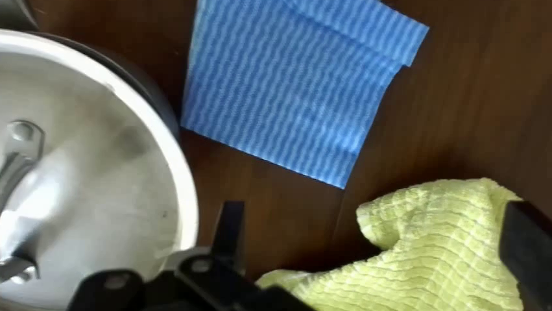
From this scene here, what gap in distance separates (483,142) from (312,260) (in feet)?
0.547

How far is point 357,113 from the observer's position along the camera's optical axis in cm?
35.9

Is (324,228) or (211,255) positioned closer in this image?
(211,255)

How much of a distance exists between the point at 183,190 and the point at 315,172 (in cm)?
12.3

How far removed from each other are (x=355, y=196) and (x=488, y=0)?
6.81 inches

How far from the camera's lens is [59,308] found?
323 millimetres

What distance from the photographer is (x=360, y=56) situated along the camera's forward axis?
34.5 centimetres

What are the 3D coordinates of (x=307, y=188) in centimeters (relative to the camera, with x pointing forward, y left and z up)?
(37.8, -2.5, -2.6)

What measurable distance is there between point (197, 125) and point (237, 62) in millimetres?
55

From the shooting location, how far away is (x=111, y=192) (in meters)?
0.293

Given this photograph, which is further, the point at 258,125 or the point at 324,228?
the point at 324,228

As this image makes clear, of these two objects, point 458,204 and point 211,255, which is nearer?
point 211,255

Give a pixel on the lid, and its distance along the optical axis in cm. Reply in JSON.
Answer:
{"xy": [80, 187], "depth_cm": 29.1}

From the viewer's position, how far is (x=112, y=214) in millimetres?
298

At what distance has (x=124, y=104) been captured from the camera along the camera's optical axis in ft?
0.903

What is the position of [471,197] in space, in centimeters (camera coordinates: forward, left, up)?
(32.2, -13.4, -2.8)

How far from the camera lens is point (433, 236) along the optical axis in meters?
0.331

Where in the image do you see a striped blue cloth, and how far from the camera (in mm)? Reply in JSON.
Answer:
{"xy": [289, 64], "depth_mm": 345}

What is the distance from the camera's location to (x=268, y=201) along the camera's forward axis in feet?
1.247
